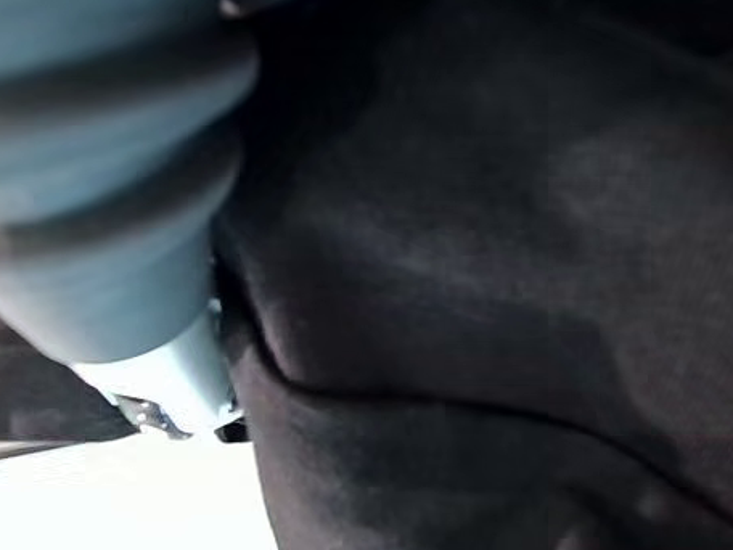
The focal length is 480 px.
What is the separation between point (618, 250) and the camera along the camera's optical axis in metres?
0.08

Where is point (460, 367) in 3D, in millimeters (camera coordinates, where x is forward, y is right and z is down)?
(77, 15, 15)

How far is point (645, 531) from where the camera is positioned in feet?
0.27

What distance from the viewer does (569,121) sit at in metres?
0.08

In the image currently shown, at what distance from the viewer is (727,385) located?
0.08 meters

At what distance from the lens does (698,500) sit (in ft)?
0.27

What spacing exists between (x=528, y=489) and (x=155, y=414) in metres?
0.08

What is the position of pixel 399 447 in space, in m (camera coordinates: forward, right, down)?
(0.074, 0.005, 0.027)

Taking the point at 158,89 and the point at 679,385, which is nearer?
the point at 158,89

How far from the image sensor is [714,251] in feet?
0.26

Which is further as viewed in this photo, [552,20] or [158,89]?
[552,20]

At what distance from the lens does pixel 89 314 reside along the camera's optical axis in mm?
63

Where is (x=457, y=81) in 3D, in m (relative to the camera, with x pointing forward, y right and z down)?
(0.078, 0.014, -0.029)

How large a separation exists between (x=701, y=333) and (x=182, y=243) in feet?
0.27

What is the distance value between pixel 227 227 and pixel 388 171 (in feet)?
0.09

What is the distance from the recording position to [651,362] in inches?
3.34

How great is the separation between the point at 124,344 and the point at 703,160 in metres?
0.09

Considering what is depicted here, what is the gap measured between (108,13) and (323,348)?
0.164 feet

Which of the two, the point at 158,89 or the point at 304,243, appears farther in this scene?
the point at 304,243

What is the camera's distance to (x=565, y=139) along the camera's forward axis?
0.257ft
